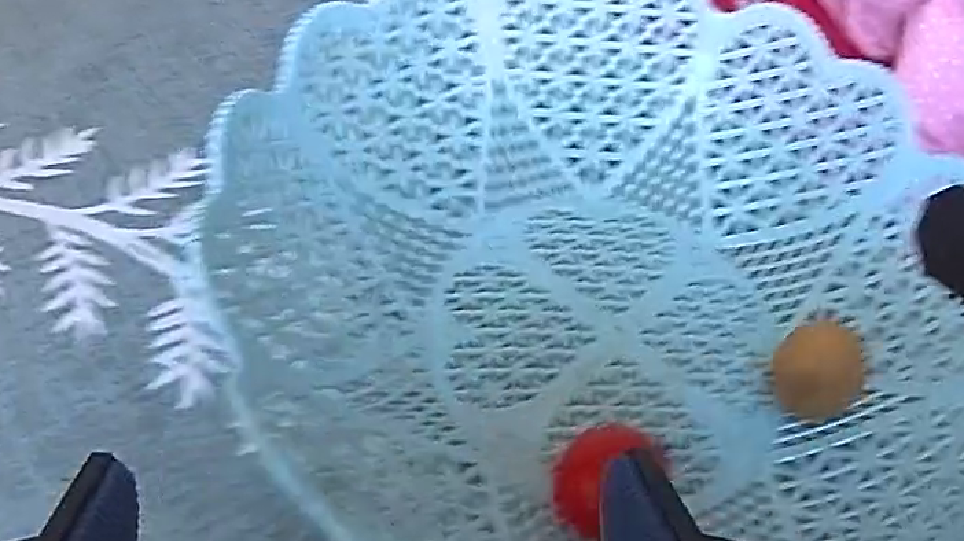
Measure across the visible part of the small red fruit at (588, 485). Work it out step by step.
Real span ≈ 2.7 cm
Endpoints: (558, 521), (637, 429)
Apparent span = √((637 − 558)² + (521 − 429)²) = 121 px
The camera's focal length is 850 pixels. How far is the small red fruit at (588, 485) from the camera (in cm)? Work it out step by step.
Distance = focal length × real span / apparent span = 850 × 2.7 / 121 = 19.0 cm
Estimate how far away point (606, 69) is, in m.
0.26
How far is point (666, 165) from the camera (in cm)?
25.9
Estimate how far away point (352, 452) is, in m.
0.17
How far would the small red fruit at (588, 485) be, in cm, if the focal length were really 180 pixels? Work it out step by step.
Distance = focal length × real span / apparent span = 180 × 2.7 / 121 = 4.0 cm
